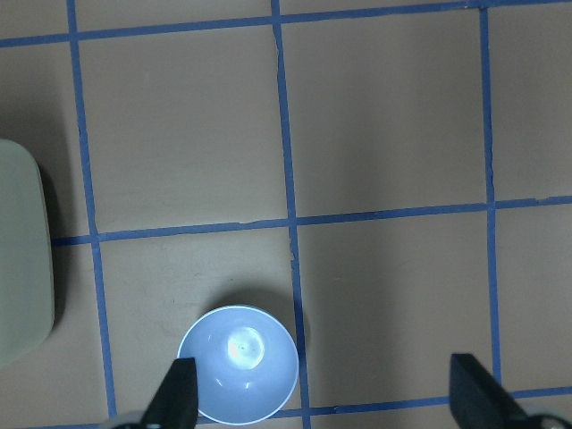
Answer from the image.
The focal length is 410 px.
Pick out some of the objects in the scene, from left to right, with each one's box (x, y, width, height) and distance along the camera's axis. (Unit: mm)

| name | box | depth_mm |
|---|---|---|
| pale green plastic container | [0, 139, 54, 230] | 443 |
| light blue bowl | [178, 306, 121, 119] | 512 |

